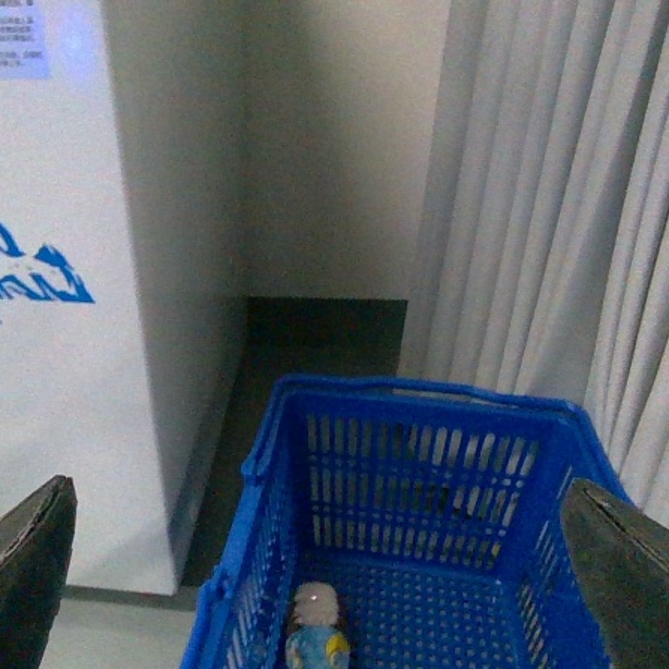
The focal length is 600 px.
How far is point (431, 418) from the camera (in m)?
0.612
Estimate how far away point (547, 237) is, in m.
0.569
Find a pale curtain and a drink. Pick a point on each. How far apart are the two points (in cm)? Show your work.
Pale curtain: pixel (594, 223), depth ≈ 49.1 cm
Drink: pixel (315, 657), depth ≈ 58.6 cm
Offset in the image plane ≈ 46.5 cm
Depth offset = 58.6 - 49.1 = 9.5 cm
Distance = sqrt(offset in the image plane^2 + depth offset^2) = sqrt(46.5^2 + 9.5^2) = 47.5 cm
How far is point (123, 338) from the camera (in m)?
0.465
